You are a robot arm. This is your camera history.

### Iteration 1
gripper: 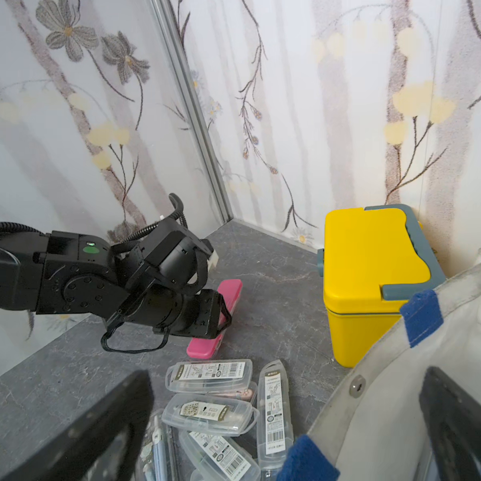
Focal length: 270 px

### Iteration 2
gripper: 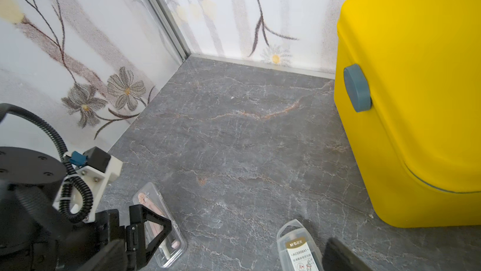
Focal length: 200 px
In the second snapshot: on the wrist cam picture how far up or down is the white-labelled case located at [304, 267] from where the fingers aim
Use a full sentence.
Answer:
Looking through the wrist camera, the vertical separation between the gripper's forward line and the white-labelled case located at [304, 267] is 0.133 metres down.
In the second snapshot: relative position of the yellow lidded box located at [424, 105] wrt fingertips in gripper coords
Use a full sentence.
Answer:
The TCP reaches the yellow lidded box located at [424, 105] after a tool-frame translation of 0.146 metres to the right, 0.044 metres up and 0.077 metres forward.
